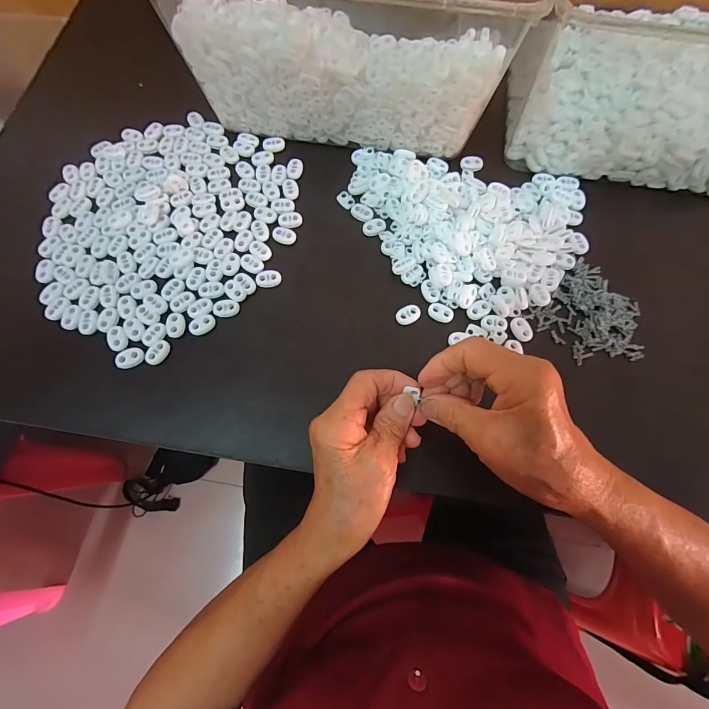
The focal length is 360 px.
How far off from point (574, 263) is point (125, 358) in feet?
1.337

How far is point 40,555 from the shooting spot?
0.931 metres

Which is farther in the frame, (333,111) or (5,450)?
(5,450)

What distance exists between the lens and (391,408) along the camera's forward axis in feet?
0.824

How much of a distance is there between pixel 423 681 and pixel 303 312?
0.922 feet

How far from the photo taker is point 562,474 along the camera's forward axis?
195 mm

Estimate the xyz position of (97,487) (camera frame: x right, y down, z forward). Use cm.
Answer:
(-70.1, 36.4, 98.9)

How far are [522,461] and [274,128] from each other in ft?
1.233

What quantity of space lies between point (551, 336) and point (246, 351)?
0.269 meters

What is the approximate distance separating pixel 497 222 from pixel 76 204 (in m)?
0.400

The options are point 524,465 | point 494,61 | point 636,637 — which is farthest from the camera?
point 636,637

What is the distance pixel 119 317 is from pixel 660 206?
0.540 m

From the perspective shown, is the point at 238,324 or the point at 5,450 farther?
the point at 5,450

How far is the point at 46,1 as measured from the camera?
1.947 ft

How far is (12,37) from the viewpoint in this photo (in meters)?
0.559

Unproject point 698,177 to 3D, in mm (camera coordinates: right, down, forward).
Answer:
(328, -169, 345)

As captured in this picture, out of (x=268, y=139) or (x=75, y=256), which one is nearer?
(x=75, y=256)

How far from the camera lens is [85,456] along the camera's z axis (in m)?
0.937

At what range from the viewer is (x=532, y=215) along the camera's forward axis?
345 millimetres

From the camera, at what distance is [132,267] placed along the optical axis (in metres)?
0.330

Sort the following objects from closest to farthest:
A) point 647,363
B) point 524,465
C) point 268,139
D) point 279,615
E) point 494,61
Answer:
point 524,465 < point 279,615 < point 494,61 < point 647,363 < point 268,139

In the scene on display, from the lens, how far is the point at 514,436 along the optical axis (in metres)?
0.199

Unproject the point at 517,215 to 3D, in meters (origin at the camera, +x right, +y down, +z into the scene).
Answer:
(0.157, -0.133, 0.349)
